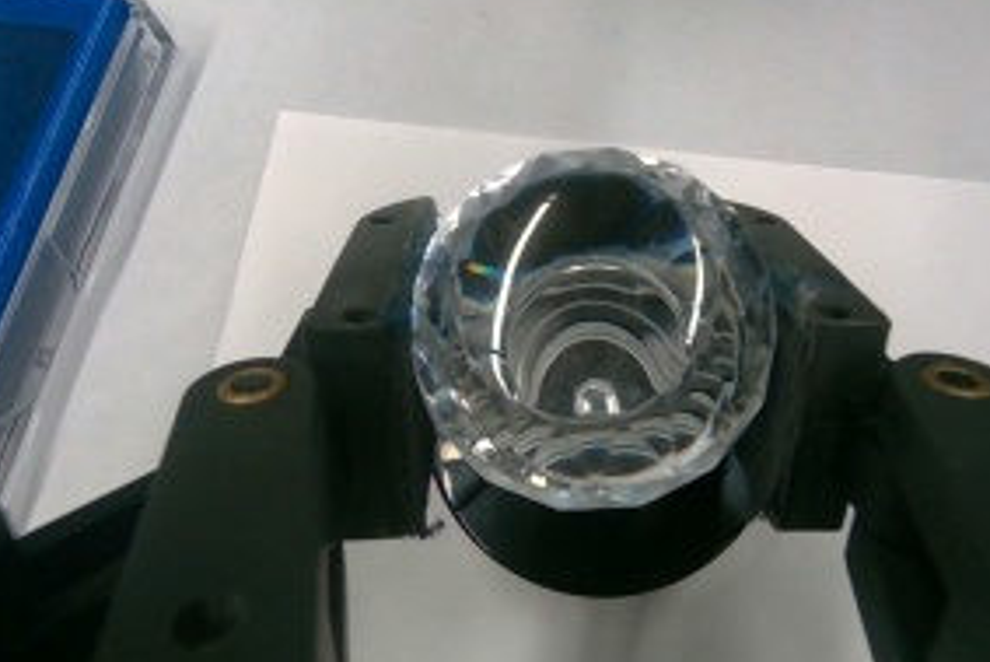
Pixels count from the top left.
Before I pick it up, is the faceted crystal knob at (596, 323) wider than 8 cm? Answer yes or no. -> no
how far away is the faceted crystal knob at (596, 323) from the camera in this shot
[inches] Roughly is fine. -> Depth: 4 in.
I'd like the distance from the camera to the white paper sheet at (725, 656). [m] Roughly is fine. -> 0.12 m from the camera.
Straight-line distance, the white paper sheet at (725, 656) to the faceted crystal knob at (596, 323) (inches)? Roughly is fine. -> roughly 2 in
